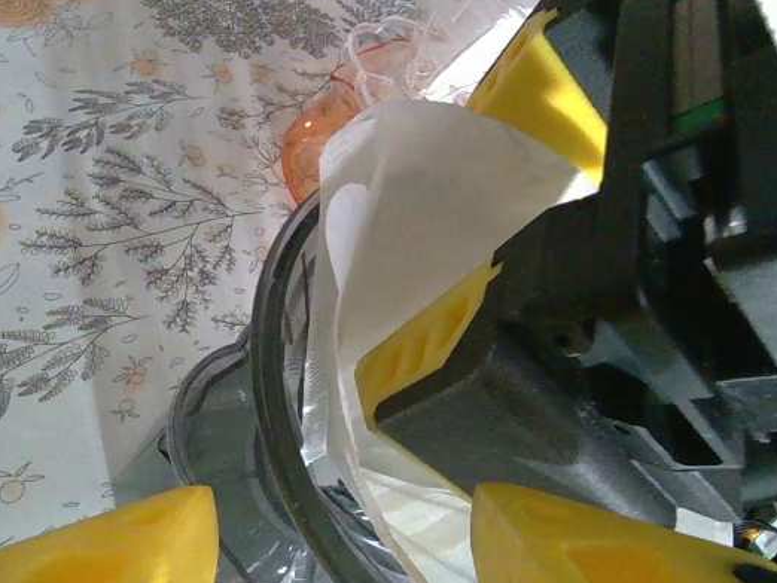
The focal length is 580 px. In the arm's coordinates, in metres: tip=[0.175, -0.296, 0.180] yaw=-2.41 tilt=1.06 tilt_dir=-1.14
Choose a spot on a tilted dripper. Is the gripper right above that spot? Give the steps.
Tilted dripper: at (225, 445)
Where the gripper would land: (344, 511)
Error right in the picture ≈ -0.001 m
Error up in the picture ≈ 0.029 m
Picture right, in the arm's axes = (cos(yaw), sin(yaw)) = (cos(-2.41), sin(-2.41)) = (-0.744, -0.668)
Picture up, in the arm's axes = (-sin(yaw), cos(yaw)) = (0.668, -0.744)
Move = error right · picture right + error up · picture up = -0.001 · (-0.744, -0.668) + 0.029 · (0.668, -0.744) = (0.020, -0.021) m
Target = tip + move = (0.175, -0.296) + (0.020, -0.021) = (0.195, -0.317) m
Length of the move = √(0.020² + (-0.021)²) = 0.029 m
Lined up (within 0.02 m)? 0.029 ≥ 0.02, so no
